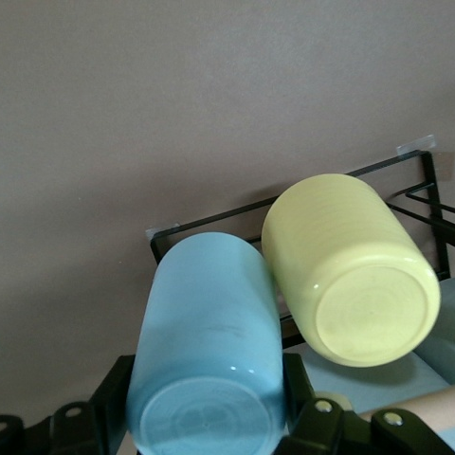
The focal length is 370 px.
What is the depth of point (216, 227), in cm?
29.6
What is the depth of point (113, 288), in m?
0.305
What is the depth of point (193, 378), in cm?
12.3
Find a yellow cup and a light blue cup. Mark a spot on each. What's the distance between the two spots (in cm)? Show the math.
Yellow cup: at (359, 286), depth ≈ 14.1 cm
Light blue cup: at (206, 393), depth ≈ 12.4 cm
Gap in the image plane ≈ 6.7 cm
Depth gap = 14.1 - 12.4 = 1.7 cm
Straight-line distance = sqrt(gap in the image plane^2 + depth gap^2) = sqrt(6.7^2 + 1.7^2) = 6.9 cm
